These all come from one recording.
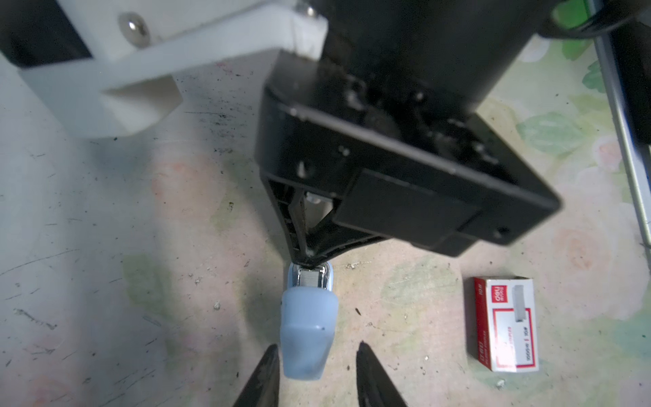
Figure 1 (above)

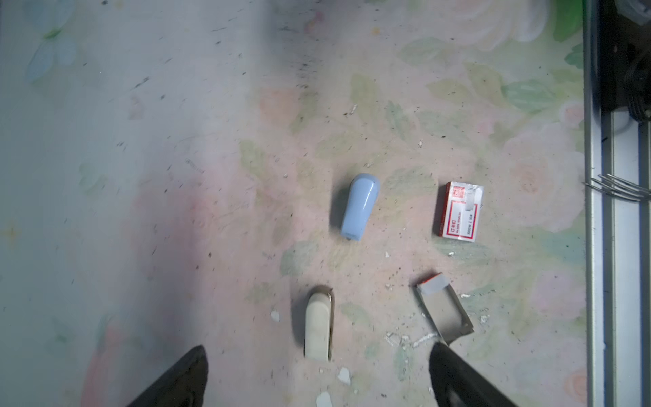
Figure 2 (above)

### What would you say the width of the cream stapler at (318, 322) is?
about 2.7 centimeters

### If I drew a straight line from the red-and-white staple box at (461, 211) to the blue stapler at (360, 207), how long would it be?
about 10.0 centimeters

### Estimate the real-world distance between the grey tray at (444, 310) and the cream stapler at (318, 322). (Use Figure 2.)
about 12.7 centimeters

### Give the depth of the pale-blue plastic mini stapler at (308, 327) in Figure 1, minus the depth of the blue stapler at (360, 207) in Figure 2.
-10.5 centimeters

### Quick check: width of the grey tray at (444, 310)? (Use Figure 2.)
about 3.2 centimeters

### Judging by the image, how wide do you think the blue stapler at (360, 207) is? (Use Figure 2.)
about 2.4 centimeters

